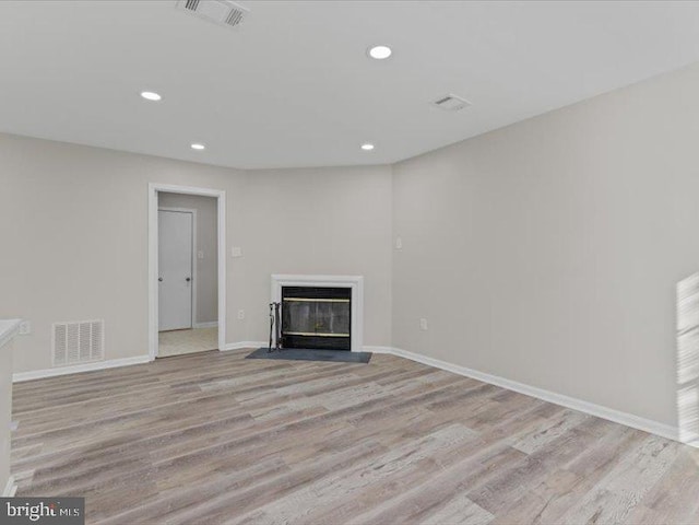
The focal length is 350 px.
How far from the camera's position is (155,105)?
117 inches

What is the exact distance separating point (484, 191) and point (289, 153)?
2299 millimetres

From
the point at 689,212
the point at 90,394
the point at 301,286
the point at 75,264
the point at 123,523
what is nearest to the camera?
the point at 123,523

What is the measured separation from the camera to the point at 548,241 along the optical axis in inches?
123

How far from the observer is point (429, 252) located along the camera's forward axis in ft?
13.9

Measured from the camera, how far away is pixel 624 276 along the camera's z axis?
2676 millimetres

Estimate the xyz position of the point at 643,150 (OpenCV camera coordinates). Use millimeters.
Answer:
(2160, -821, 2584)

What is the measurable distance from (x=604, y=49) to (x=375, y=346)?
3793 mm

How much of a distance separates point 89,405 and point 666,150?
4889 millimetres

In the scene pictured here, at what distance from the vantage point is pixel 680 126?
2.42m

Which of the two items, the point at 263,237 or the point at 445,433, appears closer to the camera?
the point at 445,433

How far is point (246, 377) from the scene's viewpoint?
3688 millimetres

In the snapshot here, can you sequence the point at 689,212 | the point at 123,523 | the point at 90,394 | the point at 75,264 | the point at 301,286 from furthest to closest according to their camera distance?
the point at 301,286
the point at 75,264
the point at 90,394
the point at 689,212
the point at 123,523

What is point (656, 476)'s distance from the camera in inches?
78.9

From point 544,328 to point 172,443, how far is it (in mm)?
3095

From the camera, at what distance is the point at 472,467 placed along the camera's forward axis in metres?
2.08

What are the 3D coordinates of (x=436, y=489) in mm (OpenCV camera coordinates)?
(464, 1212, 1883)

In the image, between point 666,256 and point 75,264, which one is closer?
point 666,256

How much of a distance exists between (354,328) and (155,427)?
2686 mm

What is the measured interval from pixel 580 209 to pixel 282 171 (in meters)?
3.66

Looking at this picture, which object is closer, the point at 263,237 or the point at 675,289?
the point at 675,289

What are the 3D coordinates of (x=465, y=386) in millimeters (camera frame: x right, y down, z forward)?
(1139, 1214, 3447)

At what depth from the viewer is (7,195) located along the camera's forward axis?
11.7ft
